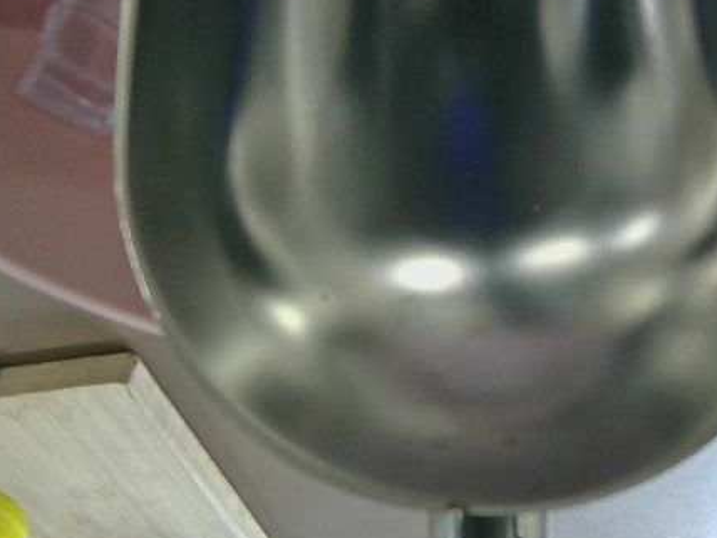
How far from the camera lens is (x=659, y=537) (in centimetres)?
40.5

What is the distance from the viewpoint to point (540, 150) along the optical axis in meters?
0.12

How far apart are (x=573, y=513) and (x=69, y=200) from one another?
12.54 inches

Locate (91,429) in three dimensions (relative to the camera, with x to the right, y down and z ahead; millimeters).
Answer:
(-110, 66, 329)

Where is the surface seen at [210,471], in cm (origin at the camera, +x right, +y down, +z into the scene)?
(-6.8, 9.3, 36.2)

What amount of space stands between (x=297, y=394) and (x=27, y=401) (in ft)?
0.77

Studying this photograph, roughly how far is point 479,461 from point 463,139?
5.0cm

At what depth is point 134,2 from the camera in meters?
0.11

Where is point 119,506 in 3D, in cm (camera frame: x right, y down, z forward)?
(-11.1, 11.1, 37.2)

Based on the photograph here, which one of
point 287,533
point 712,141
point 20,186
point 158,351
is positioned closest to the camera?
point 712,141

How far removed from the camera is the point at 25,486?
36.3cm

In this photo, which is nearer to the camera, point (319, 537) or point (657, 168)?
point (657, 168)

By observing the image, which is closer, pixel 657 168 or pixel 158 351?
pixel 657 168

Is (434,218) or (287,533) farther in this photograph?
(287,533)

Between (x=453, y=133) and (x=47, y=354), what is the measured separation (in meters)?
0.25

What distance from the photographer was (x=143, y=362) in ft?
1.05

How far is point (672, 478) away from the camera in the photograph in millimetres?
365

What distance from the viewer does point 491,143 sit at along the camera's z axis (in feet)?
0.40

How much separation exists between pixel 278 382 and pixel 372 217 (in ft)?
0.10

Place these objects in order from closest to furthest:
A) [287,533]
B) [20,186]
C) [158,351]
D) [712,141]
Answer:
[712,141], [20,186], [158,351], [287,533]

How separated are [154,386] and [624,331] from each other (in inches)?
9.63

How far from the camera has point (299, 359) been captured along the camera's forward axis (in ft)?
0.39

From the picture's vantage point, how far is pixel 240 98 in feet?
0.40
